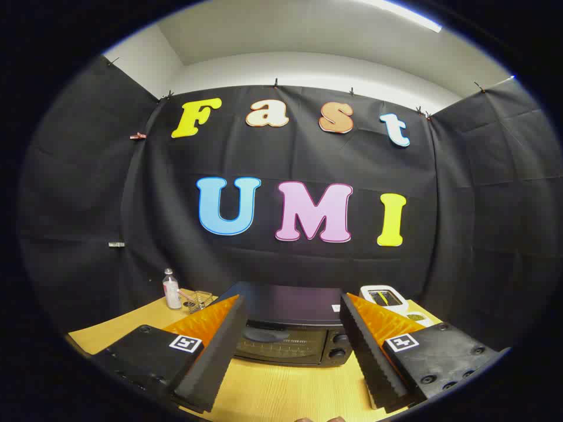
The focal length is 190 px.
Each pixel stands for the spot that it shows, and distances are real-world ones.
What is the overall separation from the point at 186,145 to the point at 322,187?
773 mm

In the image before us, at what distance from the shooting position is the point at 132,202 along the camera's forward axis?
84.0cm

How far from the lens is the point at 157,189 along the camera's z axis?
0.860m

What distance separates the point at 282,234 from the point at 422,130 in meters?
1.184

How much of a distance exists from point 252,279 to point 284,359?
22.11 inches

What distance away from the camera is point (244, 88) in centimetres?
95.3

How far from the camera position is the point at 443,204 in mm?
817

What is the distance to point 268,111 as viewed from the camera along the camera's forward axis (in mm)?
931

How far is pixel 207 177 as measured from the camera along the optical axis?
2.931ft

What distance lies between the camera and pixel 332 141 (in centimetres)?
90.6

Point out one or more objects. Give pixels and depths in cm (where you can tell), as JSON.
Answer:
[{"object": "toaster oven", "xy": [291, 332], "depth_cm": 29.5}, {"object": "table", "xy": [277, 395]}]

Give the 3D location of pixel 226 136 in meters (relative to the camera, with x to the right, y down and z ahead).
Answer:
(-0.292, -0.448, 0.914)

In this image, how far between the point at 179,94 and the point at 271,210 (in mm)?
1177

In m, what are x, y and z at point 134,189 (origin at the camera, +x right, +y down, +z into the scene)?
(-0.846, -0.151, 0.857)

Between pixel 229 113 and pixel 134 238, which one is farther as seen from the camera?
pixel 229 113

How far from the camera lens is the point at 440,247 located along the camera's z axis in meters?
0.792
